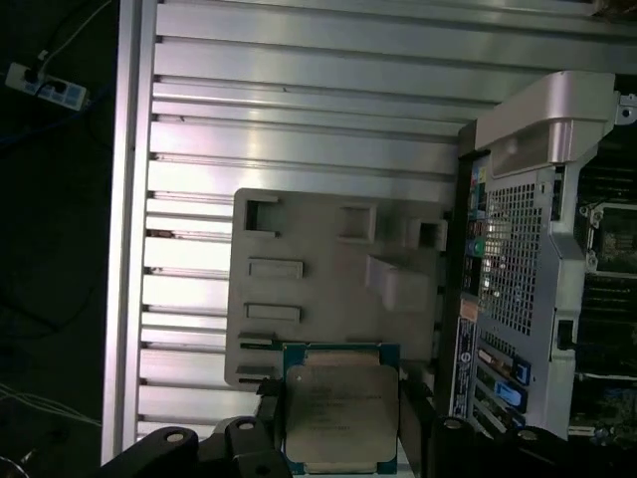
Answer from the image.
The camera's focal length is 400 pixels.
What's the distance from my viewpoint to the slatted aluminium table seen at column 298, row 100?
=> 400 millimetres
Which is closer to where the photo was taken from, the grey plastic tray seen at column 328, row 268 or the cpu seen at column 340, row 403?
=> The cpu
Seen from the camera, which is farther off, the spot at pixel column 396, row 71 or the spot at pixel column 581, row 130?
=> The spot at pixel column 396, row 71
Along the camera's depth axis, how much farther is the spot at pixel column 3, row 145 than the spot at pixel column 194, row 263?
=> 716 millimetres
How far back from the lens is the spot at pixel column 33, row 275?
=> 1158 millimetres
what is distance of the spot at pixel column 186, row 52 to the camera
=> 393 millimetres
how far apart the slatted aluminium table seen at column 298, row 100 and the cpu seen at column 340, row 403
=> 330 millimetres
